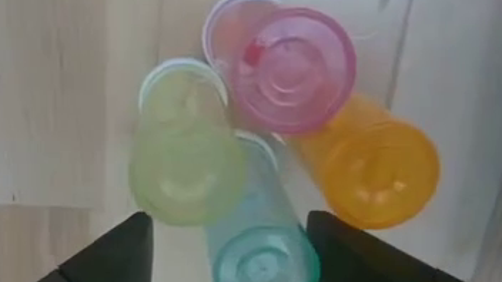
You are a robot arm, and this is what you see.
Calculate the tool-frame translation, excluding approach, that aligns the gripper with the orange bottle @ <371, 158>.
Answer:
2.3 cm to the right, 2.4 cm up
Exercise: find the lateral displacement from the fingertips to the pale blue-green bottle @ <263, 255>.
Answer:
0.4 cm to the right
